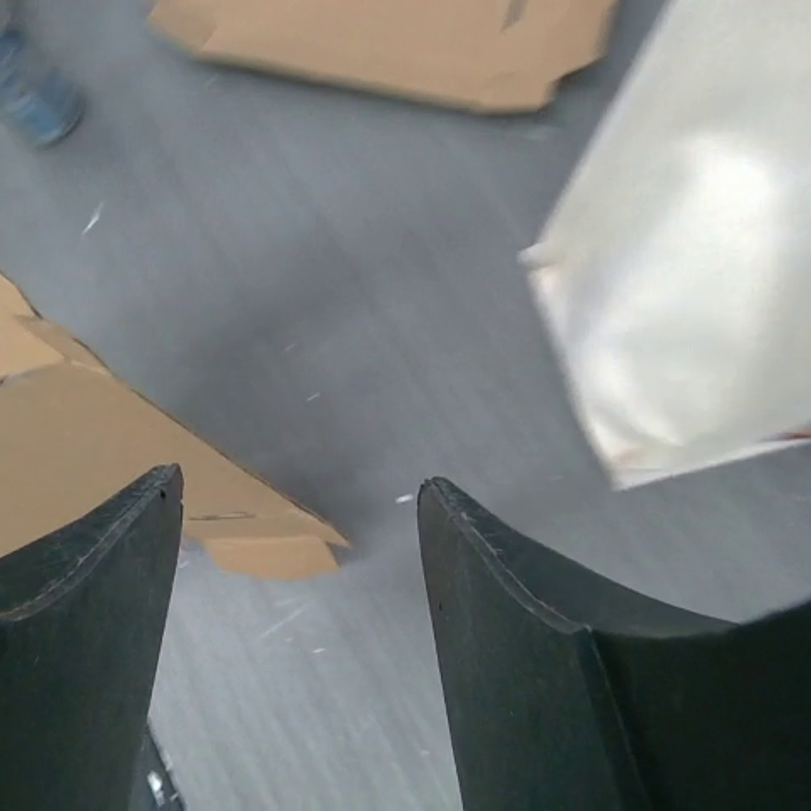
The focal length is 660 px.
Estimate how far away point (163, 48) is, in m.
0.473
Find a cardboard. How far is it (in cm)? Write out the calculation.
Position in the image: (470, 54)
Edge pixels: (195, 55), (600, 55)
Span in pixels = 600 − 195 = 405 px
Physical span ≈ 26.0 cm
Distance from the camera = focal length × physical span ÷ span in pixels = 660 × 26.0 ÷ 405 = 42.4 cm
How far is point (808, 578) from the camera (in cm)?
33.5
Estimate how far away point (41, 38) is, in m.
0.494
